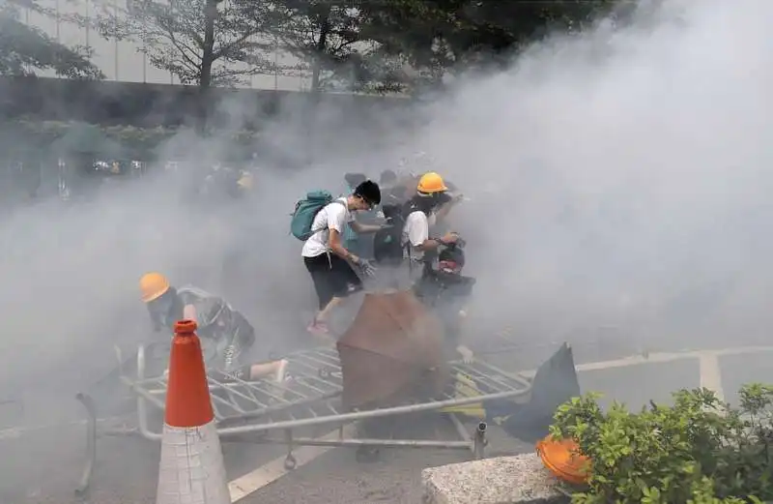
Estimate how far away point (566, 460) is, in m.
1.987
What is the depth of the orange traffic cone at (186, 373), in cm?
214.3
